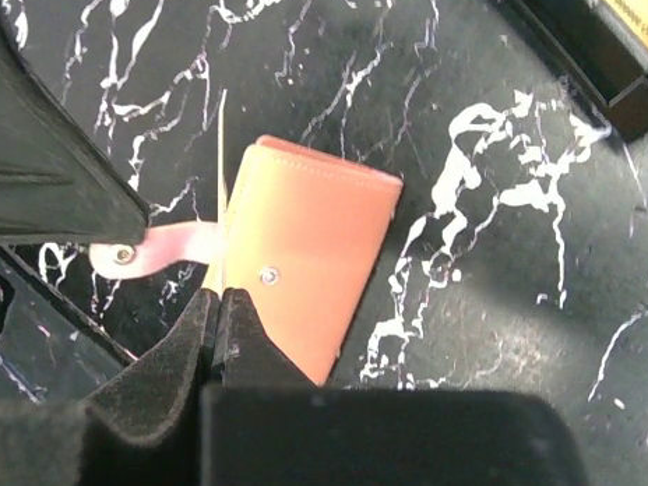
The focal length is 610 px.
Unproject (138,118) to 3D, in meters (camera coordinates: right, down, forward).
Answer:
(-0.109, -0.073, 0.343)

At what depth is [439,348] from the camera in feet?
0.931

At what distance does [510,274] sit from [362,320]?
0.071 m

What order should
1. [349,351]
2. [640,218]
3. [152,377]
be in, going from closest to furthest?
1. [152,377]
2. [640,218]
3. [349,351]

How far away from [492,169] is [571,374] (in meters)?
0.091

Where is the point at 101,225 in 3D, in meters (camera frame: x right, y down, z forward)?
(-0.084, -0.006, 0.220)

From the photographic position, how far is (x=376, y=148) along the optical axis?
0.948 ft

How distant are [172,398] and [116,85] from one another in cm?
31.1

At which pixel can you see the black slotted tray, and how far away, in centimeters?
[531, 7], 23.1 centimeters

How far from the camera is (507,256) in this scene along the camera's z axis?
27.0 cm

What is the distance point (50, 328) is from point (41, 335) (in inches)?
0.43

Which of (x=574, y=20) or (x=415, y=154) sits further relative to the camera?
(x=415, y=154)

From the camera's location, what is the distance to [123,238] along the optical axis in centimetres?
22.5

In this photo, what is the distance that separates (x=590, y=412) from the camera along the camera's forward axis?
26.1 cm

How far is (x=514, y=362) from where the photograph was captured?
27.1 centimetres

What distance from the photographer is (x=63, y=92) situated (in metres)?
0.366

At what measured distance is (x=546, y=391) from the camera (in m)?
0.267

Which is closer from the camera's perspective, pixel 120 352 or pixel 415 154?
pixel 415 154
